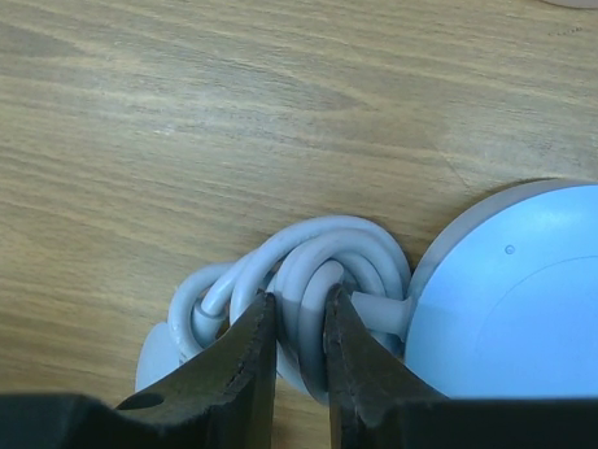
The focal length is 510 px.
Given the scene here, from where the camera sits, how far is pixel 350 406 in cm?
7.1

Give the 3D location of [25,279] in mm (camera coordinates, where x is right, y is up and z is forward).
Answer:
(-110, -22, 210)

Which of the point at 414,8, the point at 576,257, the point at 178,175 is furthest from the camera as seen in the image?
the point at 178,175

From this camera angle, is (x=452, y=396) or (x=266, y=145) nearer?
(x=452, y=396)

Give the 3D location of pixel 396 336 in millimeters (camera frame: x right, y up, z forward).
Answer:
(30, -34, 155)

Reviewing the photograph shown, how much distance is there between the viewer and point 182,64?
0.618ft

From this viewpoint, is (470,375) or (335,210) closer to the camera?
(470,375)

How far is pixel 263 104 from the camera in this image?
185mm

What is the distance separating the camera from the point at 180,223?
0.195m

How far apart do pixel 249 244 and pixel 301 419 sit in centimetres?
7.1

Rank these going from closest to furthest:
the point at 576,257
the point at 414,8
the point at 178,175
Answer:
the point at 576,257, the point at 414,8, the point at 178,175

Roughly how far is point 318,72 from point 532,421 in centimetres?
16.2

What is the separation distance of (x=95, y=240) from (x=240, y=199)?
6.1 cm

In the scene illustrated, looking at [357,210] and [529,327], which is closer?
[529,327]

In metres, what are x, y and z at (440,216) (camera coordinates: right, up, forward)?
(0.050, 0.003, 0.178)

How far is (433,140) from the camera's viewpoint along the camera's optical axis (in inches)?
6.91

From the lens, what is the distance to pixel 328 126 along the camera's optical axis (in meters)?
0.182

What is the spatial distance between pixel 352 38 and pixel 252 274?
0.088 m

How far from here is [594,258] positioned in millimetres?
138

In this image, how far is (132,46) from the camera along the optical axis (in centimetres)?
19.1

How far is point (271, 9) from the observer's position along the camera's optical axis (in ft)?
0.593

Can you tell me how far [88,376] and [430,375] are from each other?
0.458 feet
